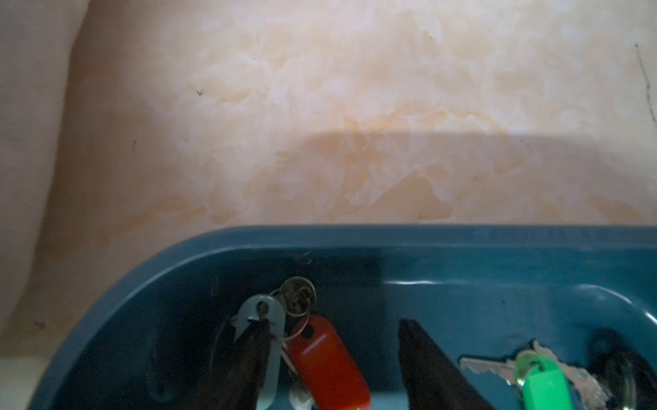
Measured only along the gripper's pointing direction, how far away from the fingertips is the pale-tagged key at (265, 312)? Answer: 1.3 cm
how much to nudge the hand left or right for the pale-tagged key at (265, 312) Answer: left by 3.2 cm
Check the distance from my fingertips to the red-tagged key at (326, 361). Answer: 1.8 cm
